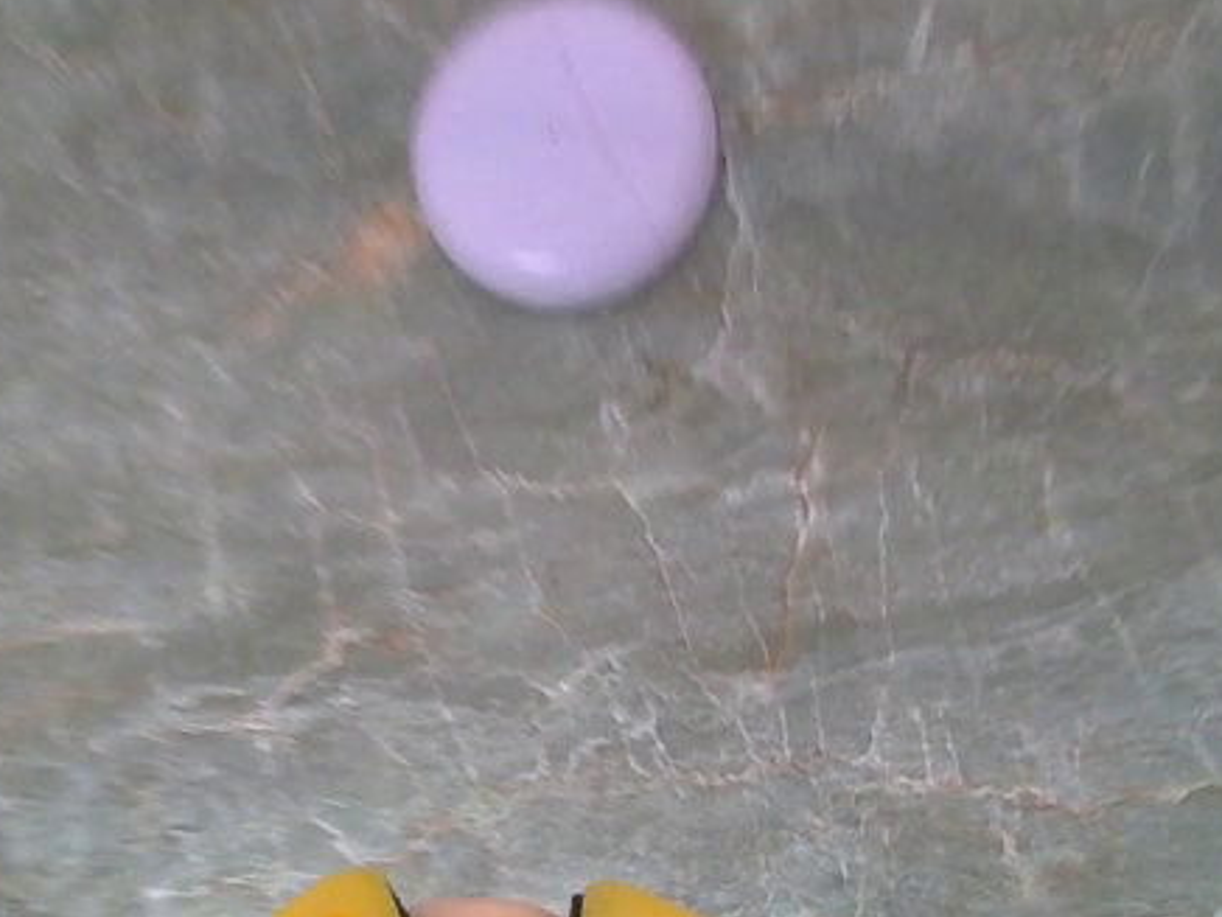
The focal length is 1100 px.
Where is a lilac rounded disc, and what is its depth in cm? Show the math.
Location: (567, 138)
Edges: (413, 148), (716, 148)
Size in the image = 716 - 413 = 303 px
Physical size ≈ 4.8 cm
Depth = focal length × physical size / size in the image = 1100 × 4.8 / 303 = 17.4 cm
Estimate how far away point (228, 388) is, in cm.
20.3
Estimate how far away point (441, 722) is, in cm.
19.7
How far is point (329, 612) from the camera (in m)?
0.20
